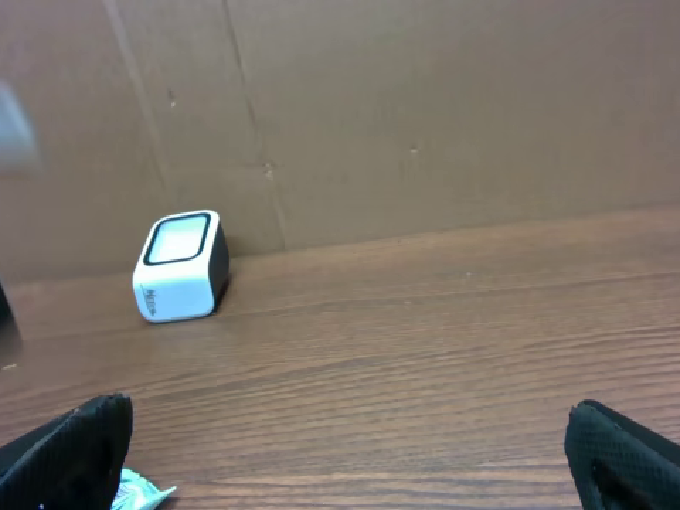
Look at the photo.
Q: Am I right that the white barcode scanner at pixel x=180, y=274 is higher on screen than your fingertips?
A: Yes.
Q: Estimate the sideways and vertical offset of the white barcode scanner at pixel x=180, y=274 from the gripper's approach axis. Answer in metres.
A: Shift 0.187 meters left and 0.159 meters down.
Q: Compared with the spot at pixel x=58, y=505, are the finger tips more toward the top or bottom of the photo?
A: The finger tips are closer to the top edge than the spot at pixel x=58, y=505.
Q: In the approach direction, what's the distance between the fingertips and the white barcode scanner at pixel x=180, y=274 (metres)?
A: Approx. 0.376 meters.
